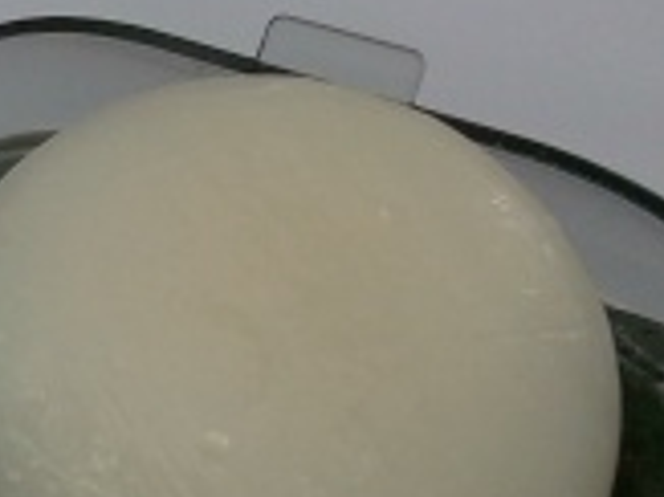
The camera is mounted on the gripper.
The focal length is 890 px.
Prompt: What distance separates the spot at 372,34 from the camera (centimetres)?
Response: 20.4 cm

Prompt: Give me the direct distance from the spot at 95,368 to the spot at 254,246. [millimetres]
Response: 16 mm

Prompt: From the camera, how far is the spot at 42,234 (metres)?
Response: 0.071 m

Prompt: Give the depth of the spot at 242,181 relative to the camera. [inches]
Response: 2.9 in

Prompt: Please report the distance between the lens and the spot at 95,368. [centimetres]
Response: 6.5 cm

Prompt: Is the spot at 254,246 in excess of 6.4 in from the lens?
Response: no

